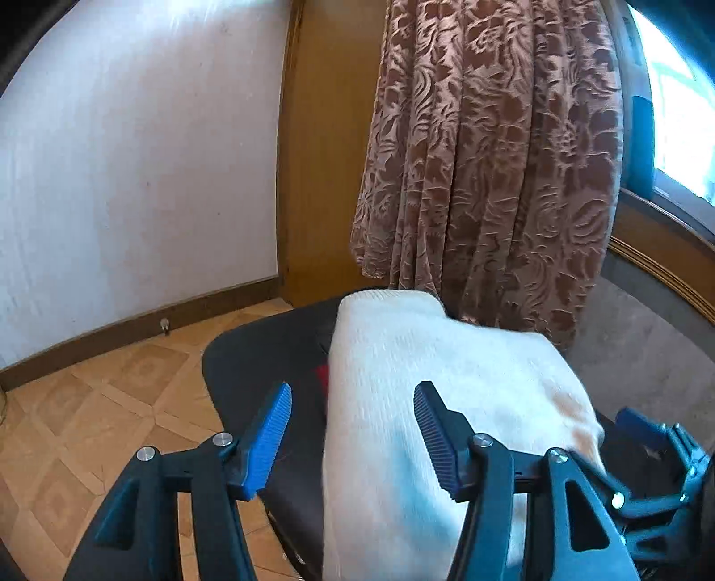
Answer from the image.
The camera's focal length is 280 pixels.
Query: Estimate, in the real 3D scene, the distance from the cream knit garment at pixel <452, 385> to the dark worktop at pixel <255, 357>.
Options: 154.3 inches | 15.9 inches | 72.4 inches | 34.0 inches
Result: 15.9 inches
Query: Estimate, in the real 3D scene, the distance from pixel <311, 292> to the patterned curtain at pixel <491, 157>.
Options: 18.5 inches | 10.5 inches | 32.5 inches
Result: 32.5 inches
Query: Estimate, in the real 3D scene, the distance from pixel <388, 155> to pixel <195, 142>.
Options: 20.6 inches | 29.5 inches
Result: 29.5 inches
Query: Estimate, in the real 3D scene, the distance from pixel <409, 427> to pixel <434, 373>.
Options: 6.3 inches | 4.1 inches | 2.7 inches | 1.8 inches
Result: 1.8 inches
